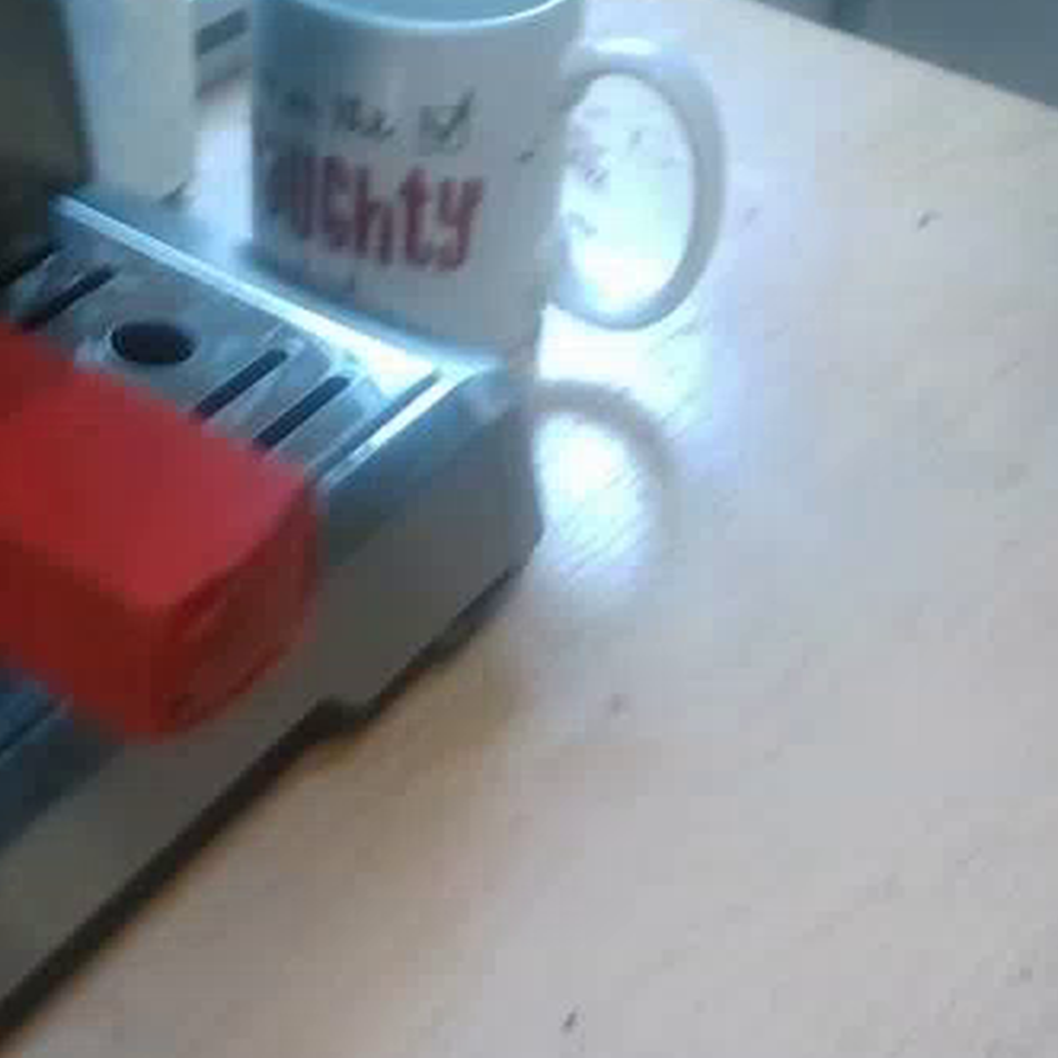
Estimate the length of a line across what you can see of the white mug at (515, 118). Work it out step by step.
True size ≈ 11.2 cm
Edges: (254, 118), (717, 118)
Size in pixels = 717 - 254 = 463 px
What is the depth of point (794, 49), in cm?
62.3
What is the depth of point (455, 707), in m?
0.40
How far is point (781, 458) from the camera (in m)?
0.47
